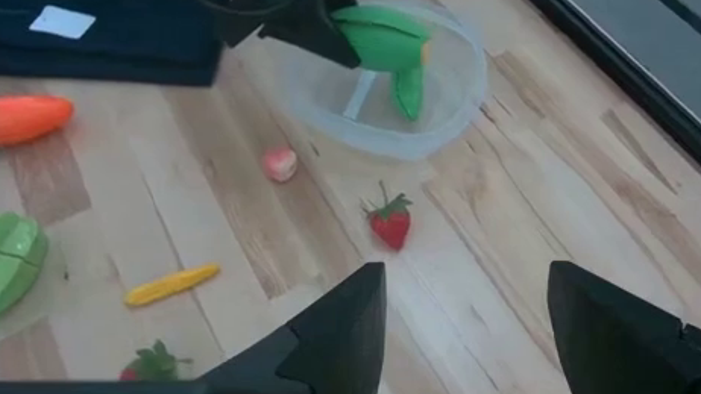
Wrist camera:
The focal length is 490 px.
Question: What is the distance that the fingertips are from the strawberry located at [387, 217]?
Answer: 28.5 centimetres

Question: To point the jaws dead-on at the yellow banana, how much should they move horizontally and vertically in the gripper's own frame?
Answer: 19.1 centimetres to the left, then 13.5 centimetres down

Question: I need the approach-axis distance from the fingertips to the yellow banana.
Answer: 22.8 centimetres

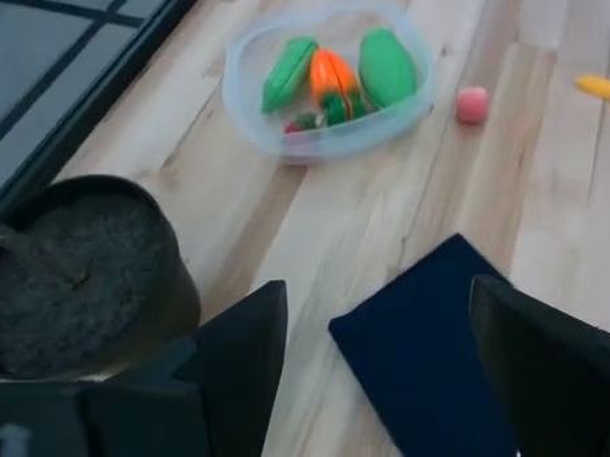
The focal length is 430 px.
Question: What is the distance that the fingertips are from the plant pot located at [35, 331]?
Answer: 21.8 centimetres

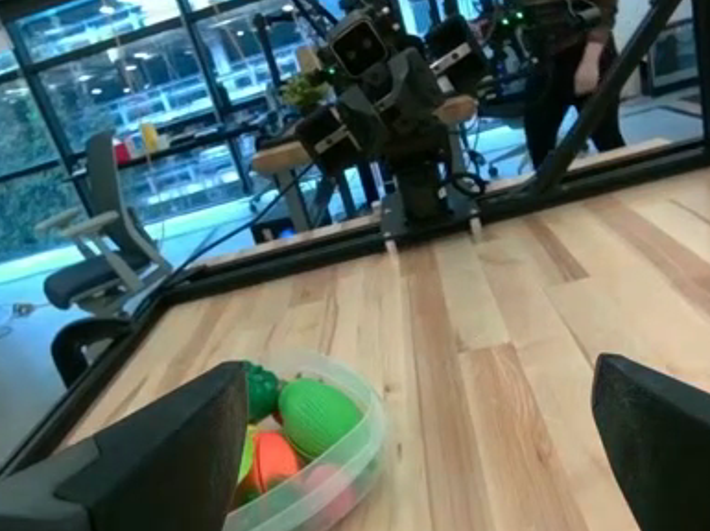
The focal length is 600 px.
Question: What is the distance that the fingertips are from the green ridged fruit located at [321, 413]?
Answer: 27.0 centimetres

